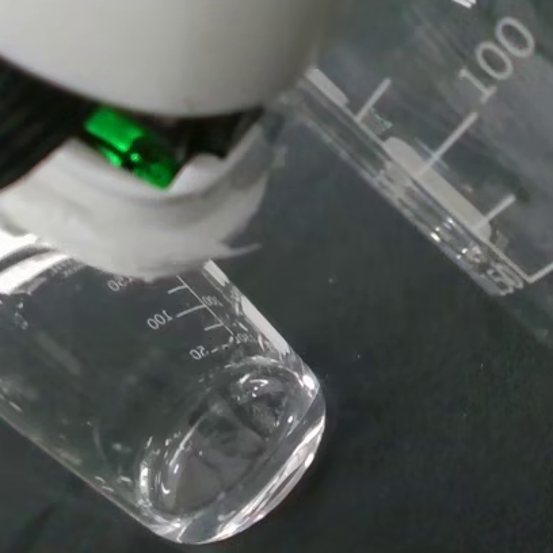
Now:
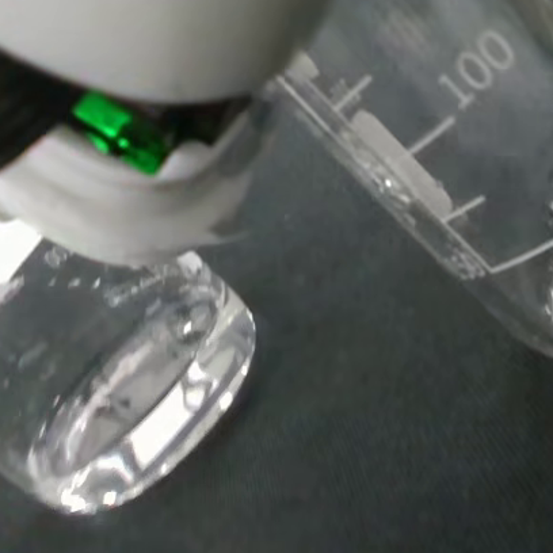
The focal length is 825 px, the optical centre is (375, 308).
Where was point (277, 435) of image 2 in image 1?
[362, 505]
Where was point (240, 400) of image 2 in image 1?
[321, 463]
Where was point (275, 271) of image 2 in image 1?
[333, 338]
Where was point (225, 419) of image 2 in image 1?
[310, 479]
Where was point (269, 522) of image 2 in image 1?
out of view
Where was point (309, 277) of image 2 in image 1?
[368, 353]
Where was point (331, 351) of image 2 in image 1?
[400, 434]
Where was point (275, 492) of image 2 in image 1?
out of view
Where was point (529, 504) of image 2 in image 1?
out of view
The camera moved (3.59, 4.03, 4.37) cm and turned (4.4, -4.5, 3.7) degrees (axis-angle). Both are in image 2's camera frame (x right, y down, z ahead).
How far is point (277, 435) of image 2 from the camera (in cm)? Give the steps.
In image 1: (362, 505)
Lens distortion: small
Without the rotation = (362, 505) rotated by (-4.4, 4.5, -3.7) degrees = (442, 572)
Parallax in x = 442 − 277 = 165 px
Pixels from centre = 442 − 375 = 67 px
Depth = (focal length × move right − pixels from centre × move ahead) / parallax = (825 × 3.59 − 67 × 4.37) / 165 = (2961.75 − 292.79) / 165 = 2668.96 / 165 = 16.2 cm
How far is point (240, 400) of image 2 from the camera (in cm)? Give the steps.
In image 1: (321, 463)
Lens distortion: small
Without the rotation = (321, 463) rotated by (-4.4, 4.5, -3.7) degrees = (398, 530)
Parallax in x = 398 − 240 = 158 px
Pixels from centre = 398 − 375 = 23 px
Depth = (focal length × move right − pixels from centre × move ahead) / parallax = (825 × 3.59 − 23 × 4.37) / 158 = (2961.75 − 100.51) / 158 = 2861.24 / 158 = 18.1 cm
